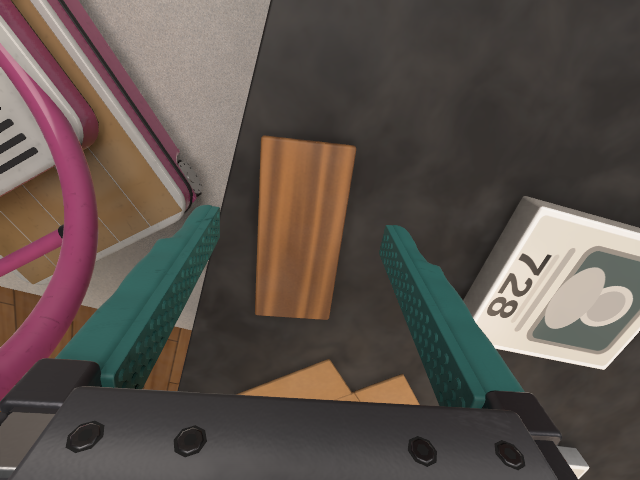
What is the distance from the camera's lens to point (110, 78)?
0.695 m

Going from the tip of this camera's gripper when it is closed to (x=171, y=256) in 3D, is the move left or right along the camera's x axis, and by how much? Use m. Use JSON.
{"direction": "left", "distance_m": 0.042}

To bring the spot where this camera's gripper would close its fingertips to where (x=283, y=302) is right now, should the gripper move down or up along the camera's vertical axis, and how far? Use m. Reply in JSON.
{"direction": "down", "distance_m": 0.054}

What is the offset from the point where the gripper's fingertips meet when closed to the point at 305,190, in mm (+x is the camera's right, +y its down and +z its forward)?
(-1, -28, 53)

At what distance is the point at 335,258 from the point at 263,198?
6.8 centimetres

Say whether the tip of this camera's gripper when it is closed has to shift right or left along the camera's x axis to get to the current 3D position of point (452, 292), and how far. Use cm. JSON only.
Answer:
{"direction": "right", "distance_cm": 5.5}

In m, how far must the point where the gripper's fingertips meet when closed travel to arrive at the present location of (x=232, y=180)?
0.082

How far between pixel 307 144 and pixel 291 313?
5.24 inches

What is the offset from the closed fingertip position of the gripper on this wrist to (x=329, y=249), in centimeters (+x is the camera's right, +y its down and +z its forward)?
(1.5, 1.1, 7.4)

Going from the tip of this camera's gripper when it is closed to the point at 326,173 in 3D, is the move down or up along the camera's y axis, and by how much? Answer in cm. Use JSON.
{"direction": "up", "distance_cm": 3.8}

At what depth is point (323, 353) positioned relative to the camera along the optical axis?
0.297 metres

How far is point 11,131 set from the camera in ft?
2.012

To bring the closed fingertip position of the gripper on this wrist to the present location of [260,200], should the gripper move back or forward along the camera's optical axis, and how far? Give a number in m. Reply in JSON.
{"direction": "forward", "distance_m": 0.055}

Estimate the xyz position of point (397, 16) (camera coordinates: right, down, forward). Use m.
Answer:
(0.043, -0.123, 0.184)

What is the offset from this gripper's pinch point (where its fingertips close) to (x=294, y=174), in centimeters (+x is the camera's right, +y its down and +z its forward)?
(-0.8, -3.8, 4.8)

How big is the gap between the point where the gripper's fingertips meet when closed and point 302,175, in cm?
6.1

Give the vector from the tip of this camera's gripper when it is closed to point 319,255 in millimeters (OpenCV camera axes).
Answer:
(8, 16, 76)

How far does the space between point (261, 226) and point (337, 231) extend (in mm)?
53

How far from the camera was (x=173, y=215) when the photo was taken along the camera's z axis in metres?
0.785

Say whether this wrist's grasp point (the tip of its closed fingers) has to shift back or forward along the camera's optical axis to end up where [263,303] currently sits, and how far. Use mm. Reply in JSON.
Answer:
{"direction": "forward", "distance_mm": 94}
